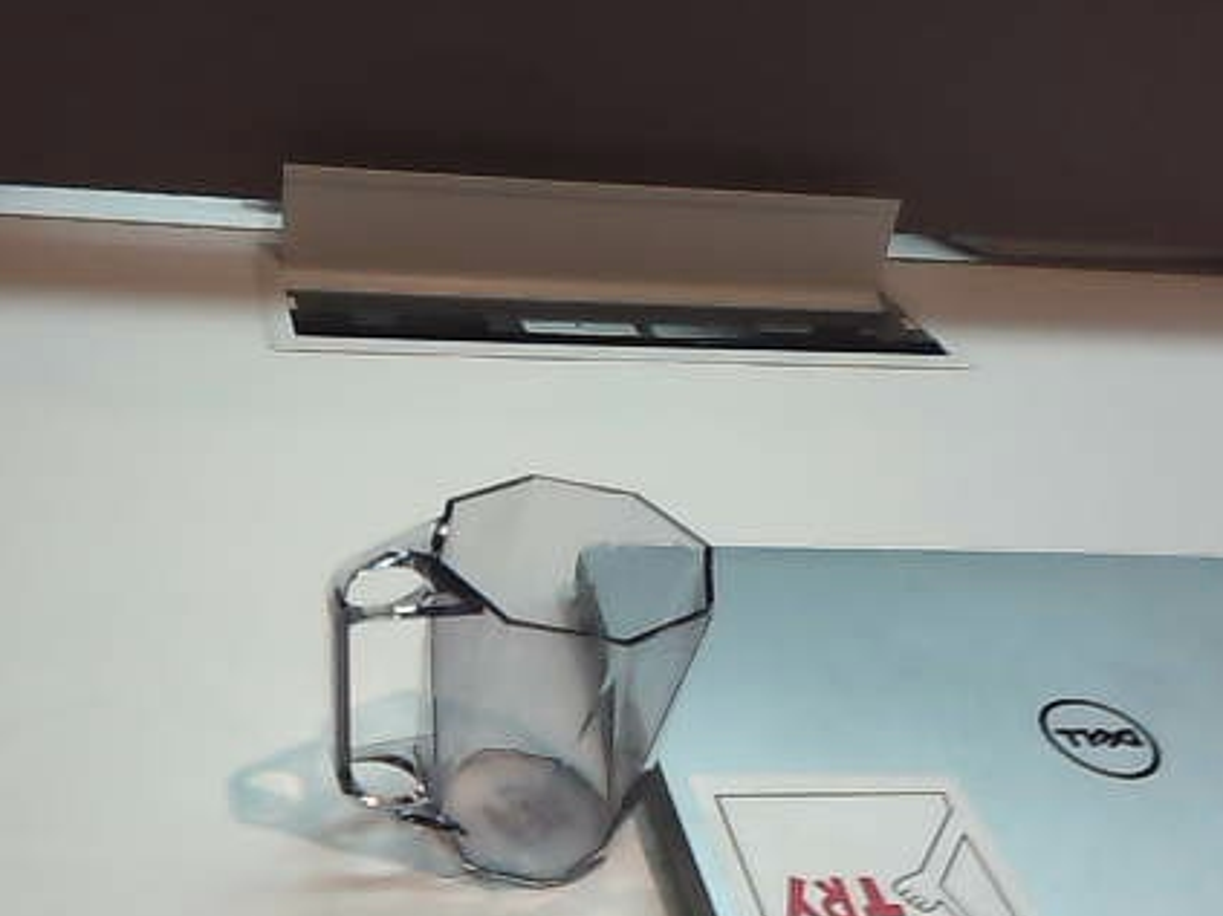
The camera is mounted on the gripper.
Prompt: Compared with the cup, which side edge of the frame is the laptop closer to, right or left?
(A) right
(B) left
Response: A

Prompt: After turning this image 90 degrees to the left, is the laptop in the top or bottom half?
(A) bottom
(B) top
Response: B

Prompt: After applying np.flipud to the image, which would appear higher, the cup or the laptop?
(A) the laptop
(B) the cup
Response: A

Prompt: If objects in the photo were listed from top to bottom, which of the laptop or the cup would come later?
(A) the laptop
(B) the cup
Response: A

